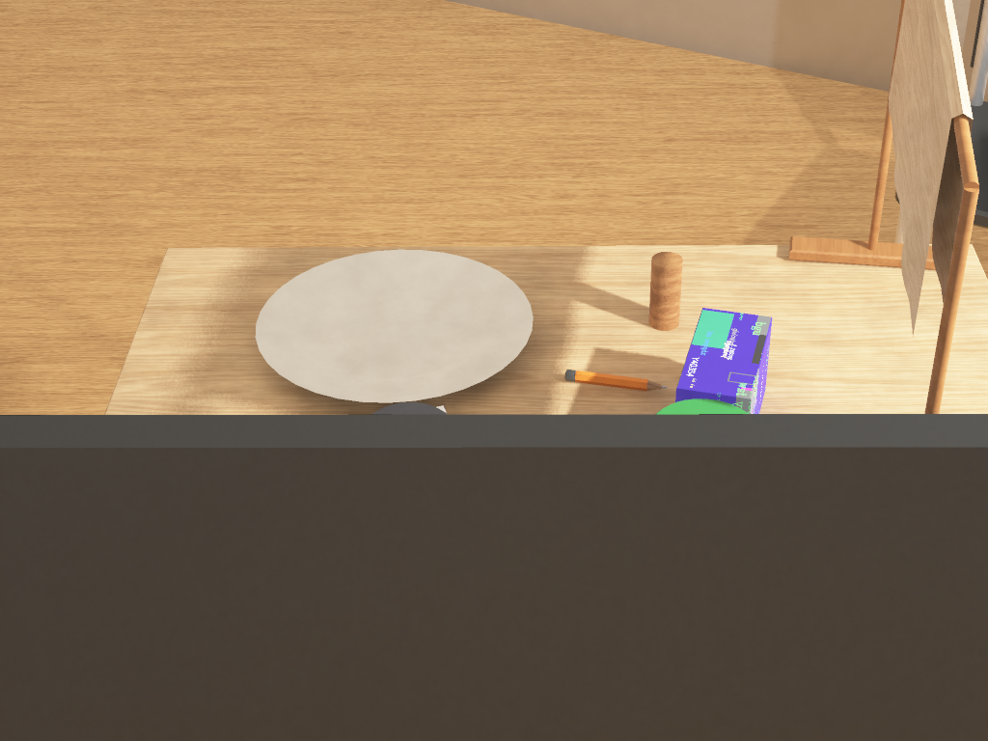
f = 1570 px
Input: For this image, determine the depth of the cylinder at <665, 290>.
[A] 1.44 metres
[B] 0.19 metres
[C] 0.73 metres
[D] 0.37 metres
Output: A
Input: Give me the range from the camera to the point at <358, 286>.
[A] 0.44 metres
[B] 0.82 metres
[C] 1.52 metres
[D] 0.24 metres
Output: C
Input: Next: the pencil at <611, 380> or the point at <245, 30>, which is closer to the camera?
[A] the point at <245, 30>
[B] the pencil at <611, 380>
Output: B
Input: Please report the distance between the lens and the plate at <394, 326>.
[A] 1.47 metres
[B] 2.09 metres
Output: A
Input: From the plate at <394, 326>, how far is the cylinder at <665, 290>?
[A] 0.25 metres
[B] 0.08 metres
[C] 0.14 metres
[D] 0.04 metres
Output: A
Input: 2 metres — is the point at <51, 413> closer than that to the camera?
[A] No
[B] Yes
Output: A
